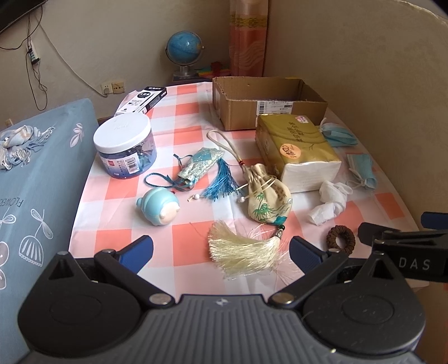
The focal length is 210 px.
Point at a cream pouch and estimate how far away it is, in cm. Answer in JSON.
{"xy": [266, 202], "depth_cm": 27.5}
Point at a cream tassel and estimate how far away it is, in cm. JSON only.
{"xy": [243, 252], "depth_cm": 23.7}
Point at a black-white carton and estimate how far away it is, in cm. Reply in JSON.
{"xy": [142, 99], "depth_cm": 47.7}
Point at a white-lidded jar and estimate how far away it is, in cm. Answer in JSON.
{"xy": [124, 146], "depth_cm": 28.0}
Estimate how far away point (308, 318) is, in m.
0.05
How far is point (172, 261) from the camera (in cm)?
23.6
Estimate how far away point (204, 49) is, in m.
1.15
